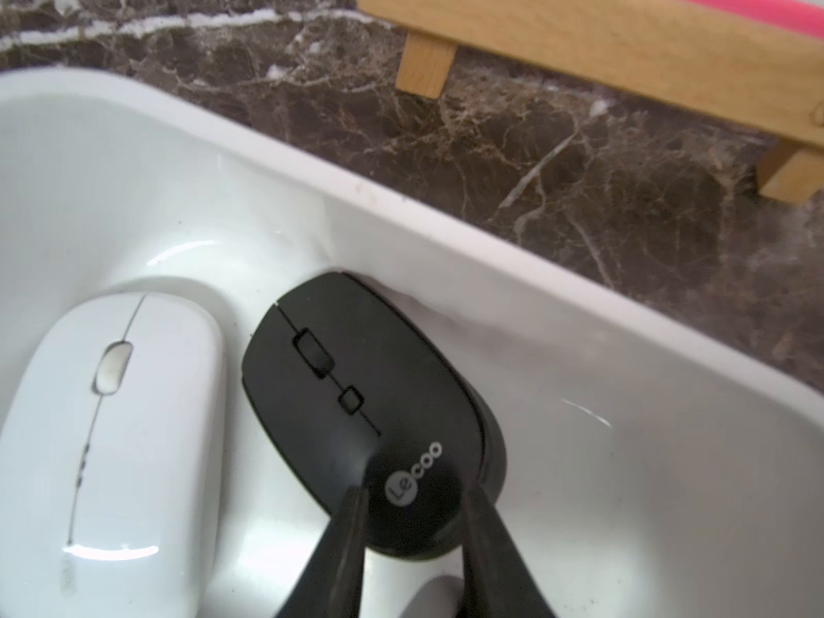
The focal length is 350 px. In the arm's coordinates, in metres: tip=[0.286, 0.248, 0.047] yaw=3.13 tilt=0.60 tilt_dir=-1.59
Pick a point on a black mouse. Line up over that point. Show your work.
Black mouse: at (369, 413)
Where the gripper would land: (410, 507)
Offset right in the image ≈ -0.012 m
Offset up in the image ≈ 0.023 m
Image right, in the arm's axes = (cos(yaw), sin(yaw)) = (cos(3.13), sin(3.13)) = (-1.000, 0.012)
Image up, in the arm's axes = (-sin(yaw), cos(yaw)) = (-0.012, -1.000)
Move = offset right × image right + offset up × image up = -0.012 × (-1.000, 0.012) + 0.023 × (-0.012, -1.000) = (0.012, -0.023) m
Goal = tip + move = (0.286, 0.248) + (0.012, -0.023) = (0.298, 0.225) m
Distance to move = √(0.012² + (-0.023)²) = 0.026 m
Lined up before the move (within 0.02 m)? 0.026 ≥ 0.02, so no
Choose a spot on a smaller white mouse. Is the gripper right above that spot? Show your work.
Smaller white mouse: at (105, 470)
Where the gripper would land: (410, 507)
Offset right in the image ≈ -0.088 m
Offset up in the image ≈ 0.007 m
Image right, in the arm's axes = (cos(yaw), sin(yaw)) = (cos(3.13), sin(3.13)) = (-1.000, 0.012)
Image up, in the arm's axes = (-sin(yaw), cos(yaw)) = (-0.012, -1.000)
Move = offset right × image right + offset up × image up = -0.088 × (-1.000, 0.012) + 0.007 × (-0.012, -1.000) = (0.088, -0.008) m
Goal = tip + move = (0.286, 0.248) + (0.088, -0.008) = (0.374, 0.240) m
Distance to move = √(0.088² + (-0.008)²) = 0.088 m
Lined up (within 0.02 m)? 0.088 ≥ 0.02, so no
